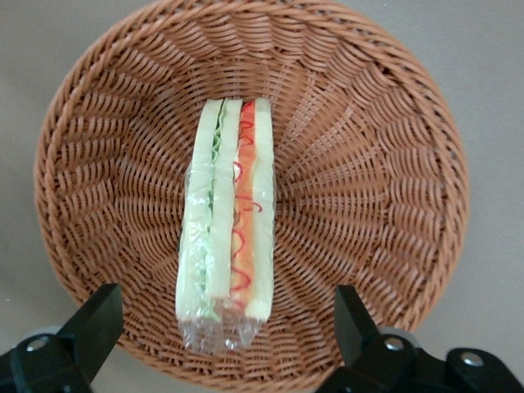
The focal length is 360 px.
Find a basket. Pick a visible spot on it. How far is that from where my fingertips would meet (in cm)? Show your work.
Where the fingertips would meet: at (231, 290), depth ≈ 16.3 cm
Basket: at (372, 195), depth ≈ 27.9 cm
Ahead = object depth − fingertip depth = 27.9 − 16.3 = 11.6 cm
Right of the fingertips ≈ 10.1 cm
Down from the fingertips ≈ -3.6 cm
Total distance = √(ahead² + right² + down²) = √(11.6² + 10.1² + (-3.6)²) = 15.8 cm
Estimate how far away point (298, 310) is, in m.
0.30
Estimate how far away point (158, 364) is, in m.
0.28
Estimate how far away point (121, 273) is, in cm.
29.4
